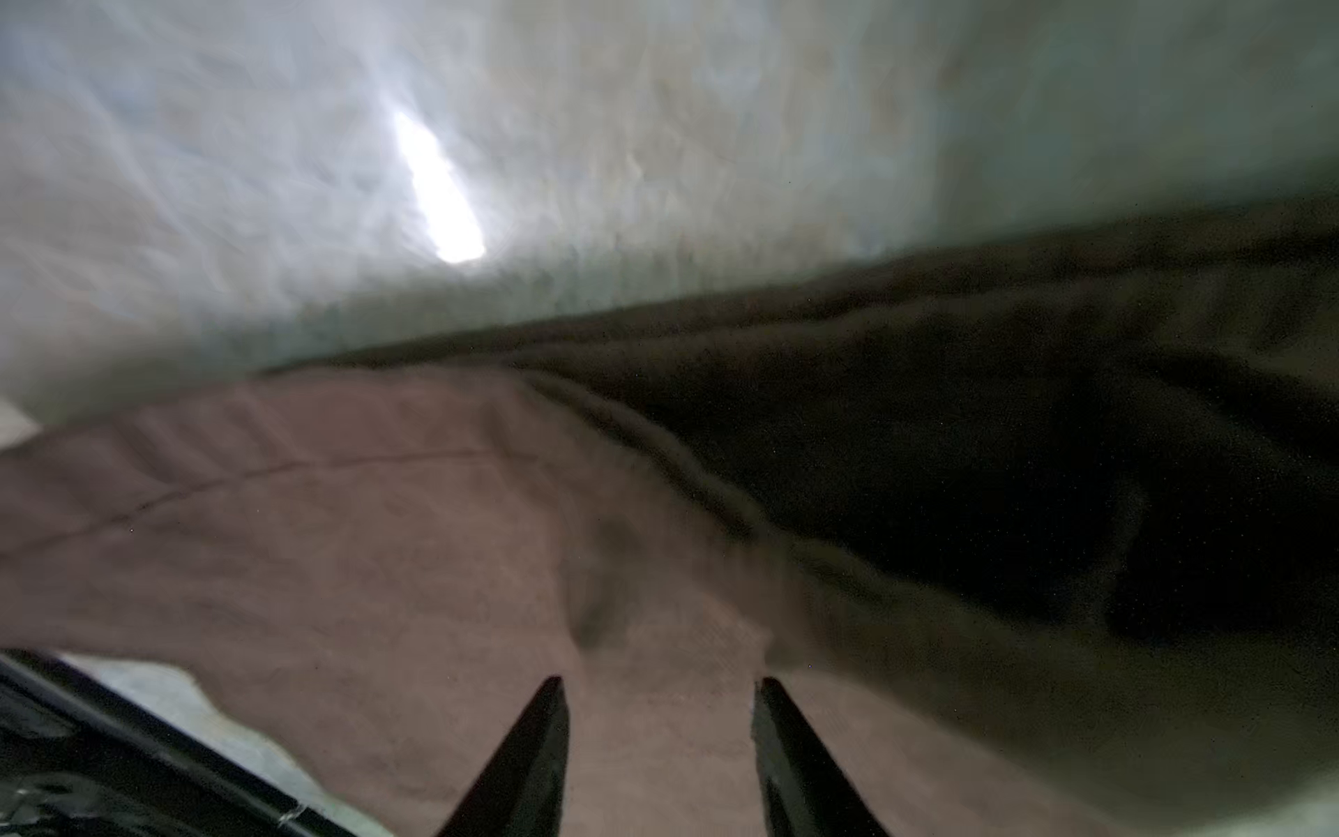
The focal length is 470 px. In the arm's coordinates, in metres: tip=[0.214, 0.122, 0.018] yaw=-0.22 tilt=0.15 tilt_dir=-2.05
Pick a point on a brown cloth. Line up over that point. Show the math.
Brown cloth: pixel (346, 533)
Where the gripper would land: (657, 640)
Offset right in the picture: about -0.058 m
Offset up in the picture: about 0.030 m
Picture right, in the arm's axes = (cos(yaw), sin(yaw)) = (cos(-0.22), sin(-0.22)) = (0.976, -0.218)
Picture up, in the arm's axes = (-sin(yaw), cos(yaw)) = (0.218, 0.976)
Move = offset right * picture right + offset up * picture up = -0.058 * (0.976, -0.218) + 0.030 * (0.218, 0.976) = (-0.050, 0.042) m
Target = tip + move = (0.214, 0.122) + (-0.050, 0.042) = (0.164, 0.164) m
Distance to move = sqrt((-0.050)^2 + 0.042^2) = 0.065 m
Lined up before the move (within 0.02 m)? 0.065 >= 0.02, so no
